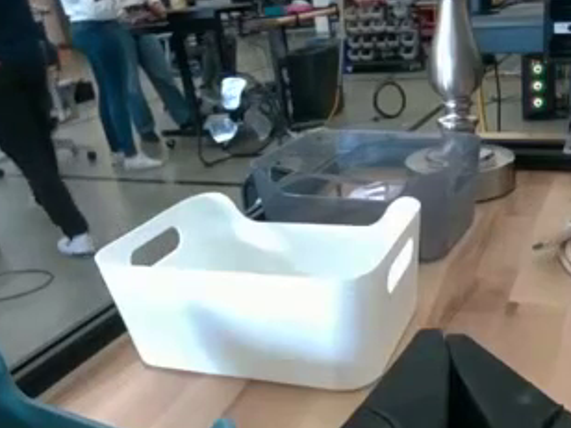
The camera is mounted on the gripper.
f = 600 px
Taking depth into account, point (180, 45) and point (138, 52) are twenty-five centimetres apart.
Taking depth into account, point (197, 247) and point (275, 28) are three hundred fifty-four centimetres apart.
Taking depth into account, point (214, 91) and point (212, 236) are three hundred fifty centimetres apart.
